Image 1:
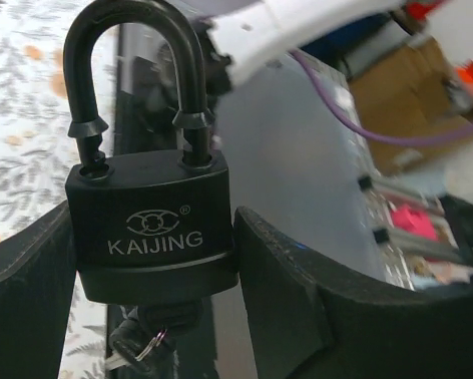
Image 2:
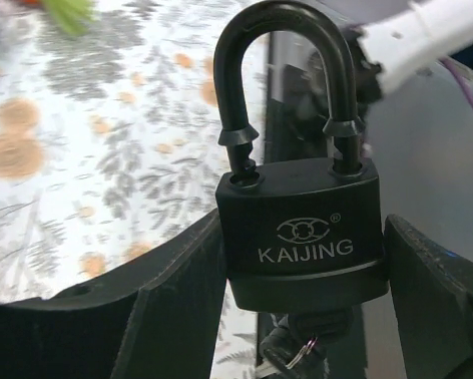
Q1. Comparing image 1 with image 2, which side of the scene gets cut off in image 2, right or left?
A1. right

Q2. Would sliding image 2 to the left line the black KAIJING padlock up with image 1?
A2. yes

